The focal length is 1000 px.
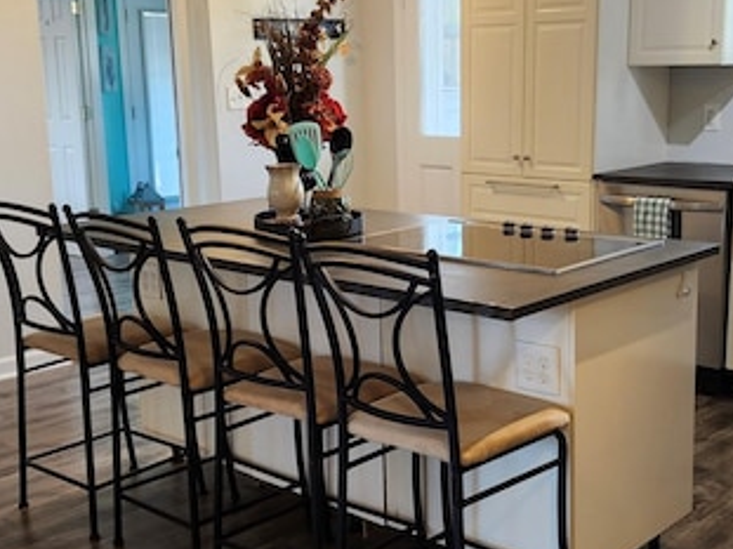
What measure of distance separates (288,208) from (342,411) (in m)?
1.03

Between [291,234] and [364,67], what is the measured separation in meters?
4.07

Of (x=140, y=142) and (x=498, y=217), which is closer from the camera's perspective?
(x=498, y=217)

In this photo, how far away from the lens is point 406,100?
19.5 feet

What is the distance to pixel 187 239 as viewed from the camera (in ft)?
8.48

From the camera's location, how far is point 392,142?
6.10 m

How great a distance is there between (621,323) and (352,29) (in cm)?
404

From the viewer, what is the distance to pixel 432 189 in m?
5.94

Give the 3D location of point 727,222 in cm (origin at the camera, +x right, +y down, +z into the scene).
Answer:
(148, -21, 404)

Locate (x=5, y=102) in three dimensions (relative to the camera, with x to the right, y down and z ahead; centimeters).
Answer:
(-163, -78, 461)

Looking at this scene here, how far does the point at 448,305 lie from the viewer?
221 cm

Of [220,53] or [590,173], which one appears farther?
[220,53]

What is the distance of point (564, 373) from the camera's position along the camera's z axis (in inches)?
92.5

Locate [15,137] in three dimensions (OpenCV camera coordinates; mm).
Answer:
(-1608, -628, 4653)

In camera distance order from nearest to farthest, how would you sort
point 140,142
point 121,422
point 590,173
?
point 121,422
point 590,173
point 140,142

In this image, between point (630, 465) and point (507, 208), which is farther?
point (507, 208)

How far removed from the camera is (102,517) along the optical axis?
3.26 m

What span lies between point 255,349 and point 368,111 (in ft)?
11.8

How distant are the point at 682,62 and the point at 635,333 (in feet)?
7.39

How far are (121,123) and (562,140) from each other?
4071 mm

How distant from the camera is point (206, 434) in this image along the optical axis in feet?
11.4

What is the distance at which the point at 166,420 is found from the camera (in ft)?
11.8

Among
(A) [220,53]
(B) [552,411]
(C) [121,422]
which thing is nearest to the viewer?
(B) [552,411]
